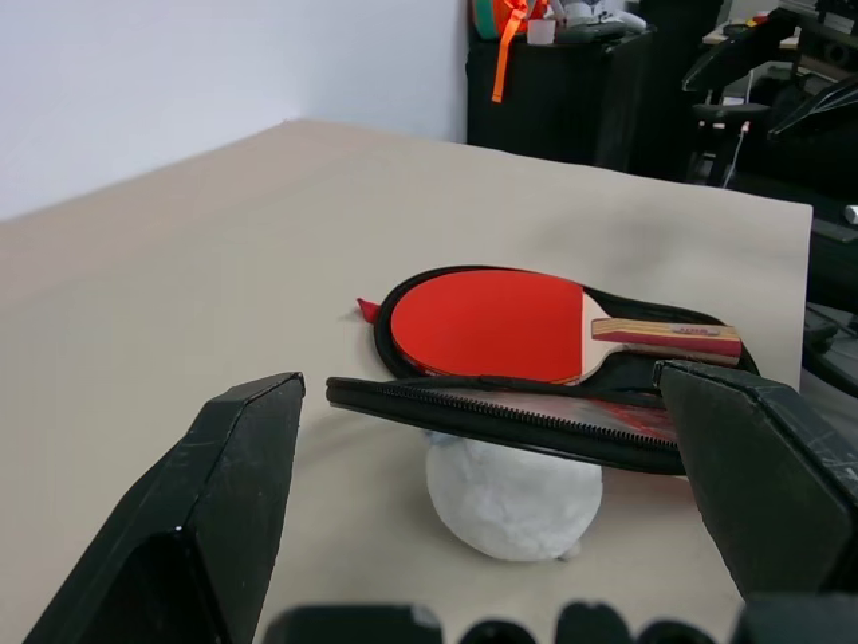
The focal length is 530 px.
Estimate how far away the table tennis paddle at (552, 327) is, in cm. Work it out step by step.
Physical size ≈ 23.9 cm
Edge pixels: (392, 316), (740, 341)
Size in the image = √((740 − 392)² + (341 − 316)²) = 349 px
Depth = focal length × physical size ÷ size in the image = 530 × 23.9 ÷ 349 = 36.3 cm
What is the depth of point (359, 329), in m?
0.40
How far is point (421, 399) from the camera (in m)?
0.17
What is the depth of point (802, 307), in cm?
42.8
